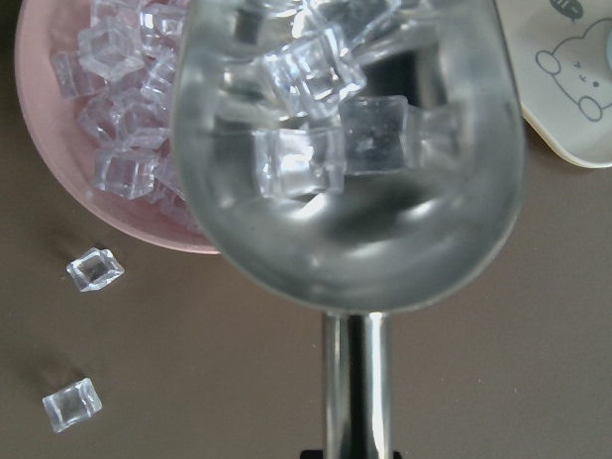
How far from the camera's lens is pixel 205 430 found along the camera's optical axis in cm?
29.1

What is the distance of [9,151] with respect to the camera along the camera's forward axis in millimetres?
313

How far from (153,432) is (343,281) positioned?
8.56 inches

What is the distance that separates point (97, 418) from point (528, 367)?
27.6 centimetres

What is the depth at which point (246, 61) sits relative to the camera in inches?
6.06

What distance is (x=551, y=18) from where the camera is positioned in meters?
0.307

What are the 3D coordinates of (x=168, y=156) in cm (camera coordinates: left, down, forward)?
(7.1, -3.8, 23.9)

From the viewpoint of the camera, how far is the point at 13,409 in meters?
0.298

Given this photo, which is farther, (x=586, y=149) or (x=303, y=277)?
(x=586, y=149)

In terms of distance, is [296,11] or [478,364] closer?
[296,11]

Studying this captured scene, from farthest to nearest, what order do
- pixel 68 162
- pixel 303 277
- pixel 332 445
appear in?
1. pixel 68 162
2. pixel 303 277
3. pixel 332 445

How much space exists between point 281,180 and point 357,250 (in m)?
0.032

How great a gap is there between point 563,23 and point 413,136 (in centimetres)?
23.3

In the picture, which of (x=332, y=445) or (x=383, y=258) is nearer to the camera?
(x=332, y=445)

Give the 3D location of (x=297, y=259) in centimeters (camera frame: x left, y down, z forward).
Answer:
(0.3, 0.9, 14.2)

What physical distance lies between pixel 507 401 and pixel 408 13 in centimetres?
23.8

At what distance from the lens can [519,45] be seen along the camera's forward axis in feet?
1.003

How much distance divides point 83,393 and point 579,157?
0.350 meters

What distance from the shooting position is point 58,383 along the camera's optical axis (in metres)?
0.298

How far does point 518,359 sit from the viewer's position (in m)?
0.288

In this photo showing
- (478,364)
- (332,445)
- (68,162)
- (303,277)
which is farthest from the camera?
(478,364)

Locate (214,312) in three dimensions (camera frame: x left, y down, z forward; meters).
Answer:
(0.059, 0.054, 0.298)

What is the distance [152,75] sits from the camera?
238mm
